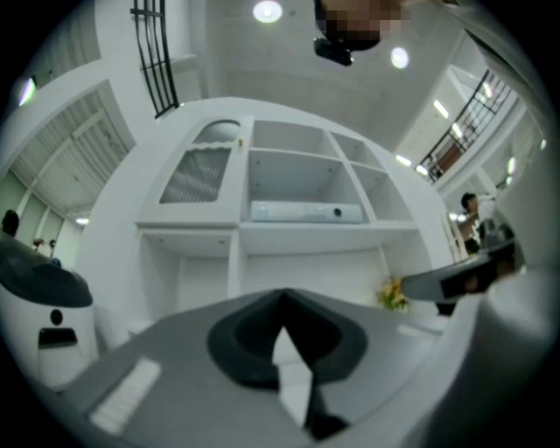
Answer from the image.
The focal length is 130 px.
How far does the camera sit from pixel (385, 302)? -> 42.6 cm.
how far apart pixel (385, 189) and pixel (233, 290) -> 78.6 cm.
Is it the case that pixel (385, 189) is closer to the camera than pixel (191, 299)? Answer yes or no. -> No.
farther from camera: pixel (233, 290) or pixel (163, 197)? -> Pixel (163, 197).
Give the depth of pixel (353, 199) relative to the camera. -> 44.8 cm.
